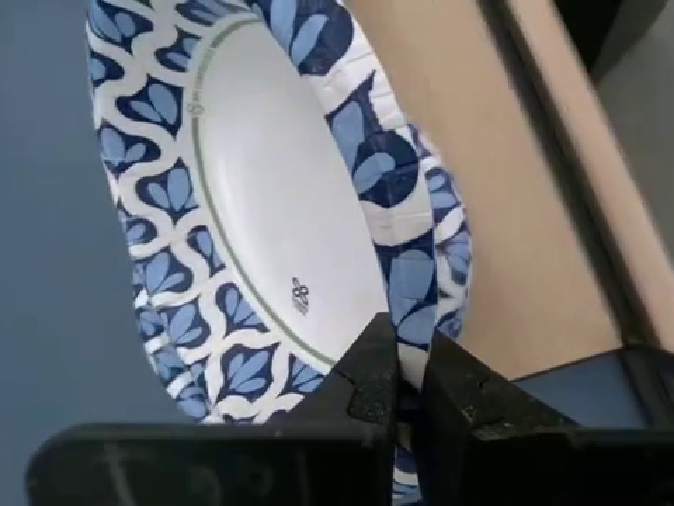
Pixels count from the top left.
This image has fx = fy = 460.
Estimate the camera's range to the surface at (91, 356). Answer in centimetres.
37.9 centimetres
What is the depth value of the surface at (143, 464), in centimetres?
3.5 centimetres
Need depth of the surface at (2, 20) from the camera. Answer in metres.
0.448 metres
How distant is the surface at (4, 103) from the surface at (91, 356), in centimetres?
25.7 centimetres
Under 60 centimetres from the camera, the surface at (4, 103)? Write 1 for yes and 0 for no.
1
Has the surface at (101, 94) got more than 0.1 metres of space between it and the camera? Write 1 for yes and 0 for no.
1
